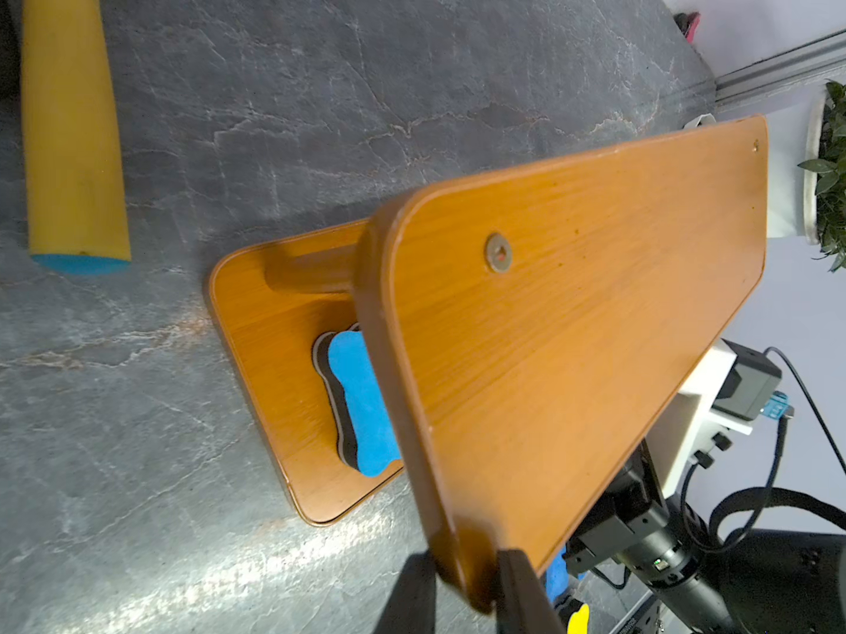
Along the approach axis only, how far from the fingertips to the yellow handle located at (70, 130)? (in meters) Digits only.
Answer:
0.079
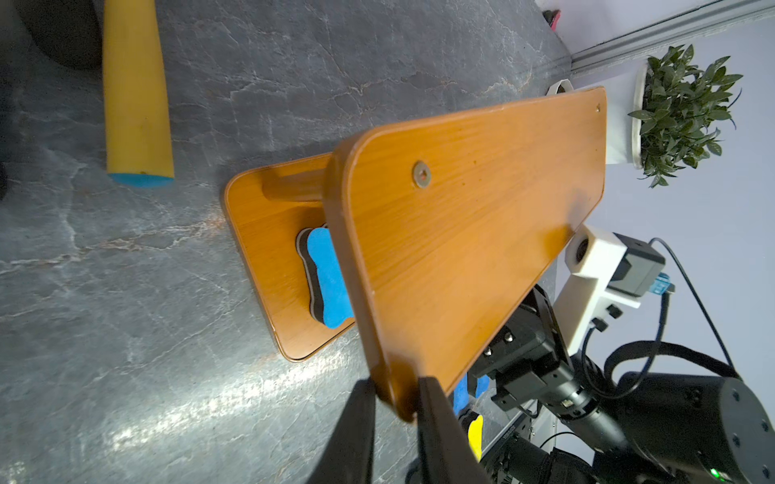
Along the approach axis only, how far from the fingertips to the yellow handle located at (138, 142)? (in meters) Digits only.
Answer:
0.072
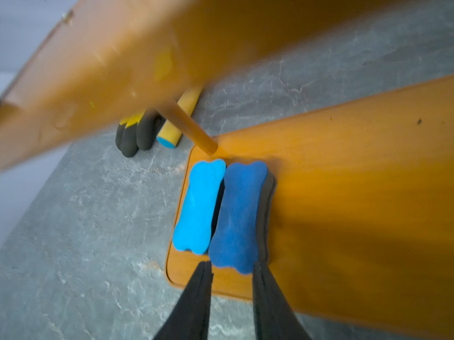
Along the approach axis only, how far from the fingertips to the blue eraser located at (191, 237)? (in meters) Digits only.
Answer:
0.040
